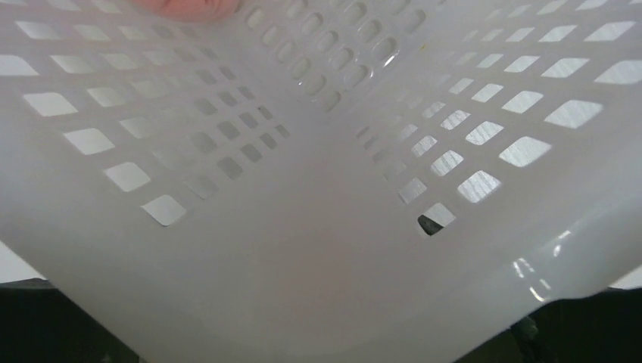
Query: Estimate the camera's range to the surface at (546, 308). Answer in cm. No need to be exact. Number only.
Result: 6
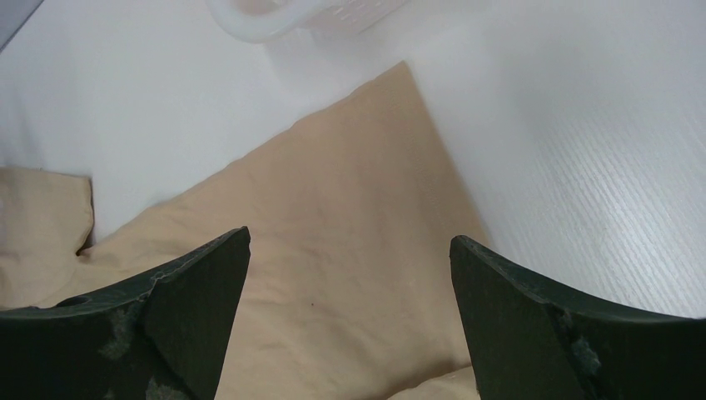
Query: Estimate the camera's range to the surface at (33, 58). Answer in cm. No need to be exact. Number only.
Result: 45
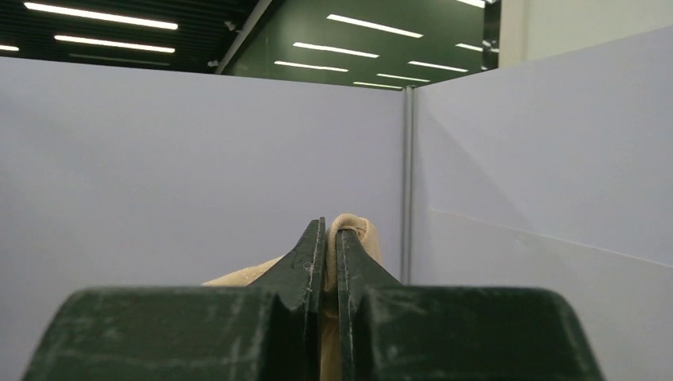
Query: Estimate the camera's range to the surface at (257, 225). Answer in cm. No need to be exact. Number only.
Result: 87
